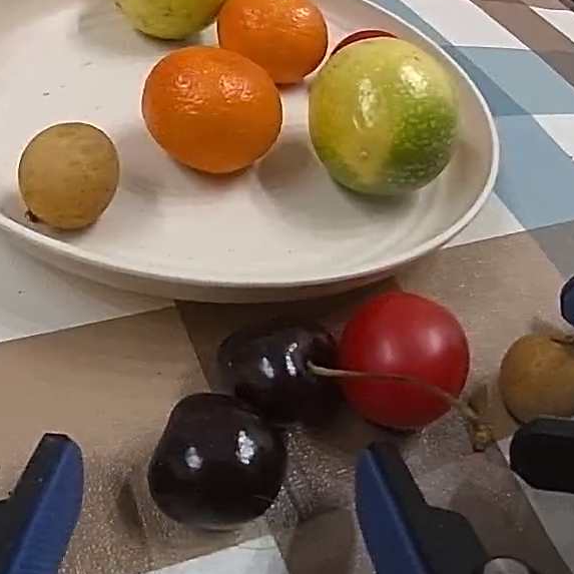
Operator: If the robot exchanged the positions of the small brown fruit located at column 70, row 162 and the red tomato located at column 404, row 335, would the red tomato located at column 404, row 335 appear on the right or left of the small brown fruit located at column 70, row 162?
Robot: left
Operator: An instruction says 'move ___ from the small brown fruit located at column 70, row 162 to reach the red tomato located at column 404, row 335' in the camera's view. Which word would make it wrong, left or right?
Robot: left
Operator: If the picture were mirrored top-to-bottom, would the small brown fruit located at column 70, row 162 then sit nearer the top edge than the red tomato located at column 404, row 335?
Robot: no
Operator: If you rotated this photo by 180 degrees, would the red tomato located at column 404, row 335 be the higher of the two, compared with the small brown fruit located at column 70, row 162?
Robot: yes
